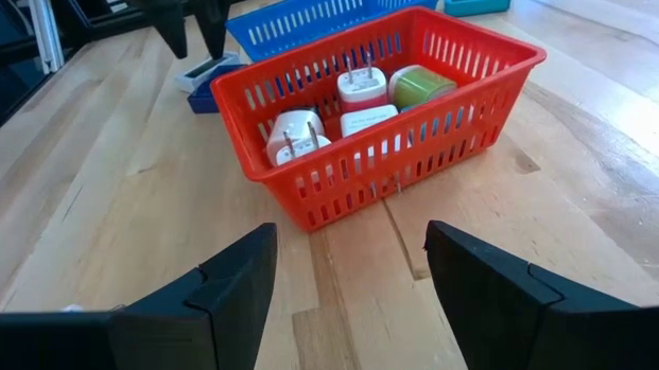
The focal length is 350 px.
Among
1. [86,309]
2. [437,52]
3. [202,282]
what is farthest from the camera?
[437,52]

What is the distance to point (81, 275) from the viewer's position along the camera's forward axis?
19.8 cm

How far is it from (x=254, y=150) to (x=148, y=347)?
0.17 m

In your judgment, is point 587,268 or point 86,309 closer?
point 587,268

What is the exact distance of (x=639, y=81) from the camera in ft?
0.74

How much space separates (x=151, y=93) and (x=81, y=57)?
0.866 ft

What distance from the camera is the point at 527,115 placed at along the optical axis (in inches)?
8.78

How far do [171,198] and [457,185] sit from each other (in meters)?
0.18

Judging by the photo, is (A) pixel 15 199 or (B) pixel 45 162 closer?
(A) pixel 15 199

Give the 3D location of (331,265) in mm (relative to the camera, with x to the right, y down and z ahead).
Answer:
(1, 40, 170)

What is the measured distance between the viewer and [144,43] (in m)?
0.51

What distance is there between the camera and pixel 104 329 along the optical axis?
0.03m

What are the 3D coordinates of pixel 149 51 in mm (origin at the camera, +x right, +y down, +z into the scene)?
(-253, -187, 478)

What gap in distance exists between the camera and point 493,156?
0.20 metres

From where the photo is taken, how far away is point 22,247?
22.4cm

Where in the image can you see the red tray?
(381, 110)

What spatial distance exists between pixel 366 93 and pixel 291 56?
5.6cm

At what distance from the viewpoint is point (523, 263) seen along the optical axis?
0.08 m
